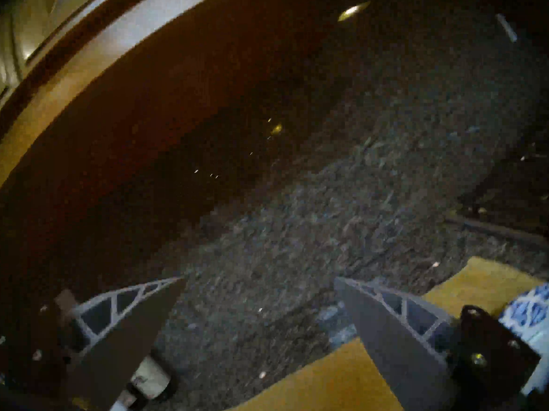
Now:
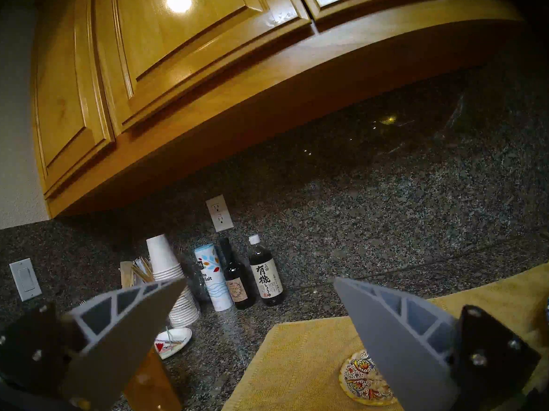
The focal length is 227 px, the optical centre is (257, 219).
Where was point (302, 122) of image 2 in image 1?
[128, 173]
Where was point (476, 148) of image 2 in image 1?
[338, 144]
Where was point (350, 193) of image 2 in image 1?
[211, 238]
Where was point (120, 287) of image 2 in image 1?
hidden
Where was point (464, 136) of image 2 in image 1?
[320, 135]
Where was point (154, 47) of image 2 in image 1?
out of view
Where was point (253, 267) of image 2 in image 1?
hidden
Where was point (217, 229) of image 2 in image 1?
hidden
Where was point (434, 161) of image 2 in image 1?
[291, 176]
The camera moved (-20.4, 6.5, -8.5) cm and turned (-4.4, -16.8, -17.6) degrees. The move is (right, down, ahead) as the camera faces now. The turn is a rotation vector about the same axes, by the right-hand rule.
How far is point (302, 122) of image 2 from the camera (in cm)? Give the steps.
Same point in image 1: (128, 173)
Lens distortion: too large to triangulate
Depth ≈ 58.7 cm
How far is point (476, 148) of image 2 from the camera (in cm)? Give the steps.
Same point in image 1: (338, 144)
Lens distortion: too large to triangulate
Depth ≈ 46.1 cm
